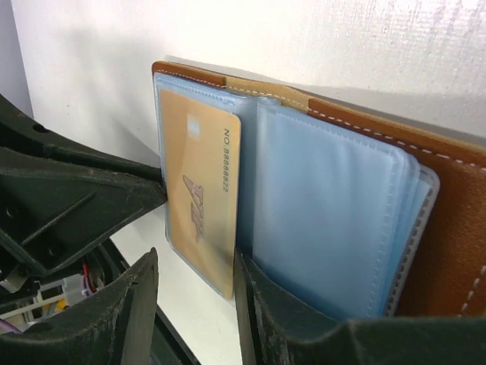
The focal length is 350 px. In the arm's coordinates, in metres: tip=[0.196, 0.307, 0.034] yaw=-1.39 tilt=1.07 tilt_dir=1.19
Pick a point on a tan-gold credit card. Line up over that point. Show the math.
Tan-gold credit card: pixel (200, 133)
Spot straight below the gripper: (211, 256)
Error right in the image: about 0.000 m
Error up in the image: about 0.053 m
Image right, in the arm's axes = (cos(yaw), sin(yaw)) = (cos(-1.39), sin(-1.39)) = (0.180, -0.984)
Image up, in the arm's axes = (-sin(yaw), cos(yaw)) = (0.984, 0.180)
Move = error right * image right + error up * image up = 0.000 * (0.180, -0.984) + 0.053 * (0.984, 0.180) = (0.052, 0.010) m
Goal = tip + move = (0.196, 0.307) + (0.052, 0.010) = (0.248, 0.317) m
Length of the move = sqrt(0.052^2 + 0.010^2) = 0.053 m
Lined up to begin with (within 0.02 m)? 0.053 >= 0.02, so no
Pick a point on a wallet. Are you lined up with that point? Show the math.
Wallet: pixel (342, 184)
Spot straight below the gripper: (211, 256)
Error right in the image: about 0.062 m
Error up in the image: about 0.049 m
Image right, in the arm's axes = (cos(yaw), sin(yaw)) = (cos(-1.39), sin(-1.39)) = (0.180, -0.984)
Image up, in the arm's axes = (-sin(yaw), cos(yaw)) = (0.984, 0.180)
Move = error right * image right + error up * image up = 0.062 * (0.180, -0.984) + 0.049 * (0.984, 0.180) = (0.059, -0.052) m
Goal = tip + move = (0.196, 0.307) + (0.059, -0.052) = (0.255, 0.255) m
Length of the move = sqrt(0.059^2 + (-0.052)^2) = 0.079 m
Lined up (within 0.02 m)? 0.079 >= 0.02, so no
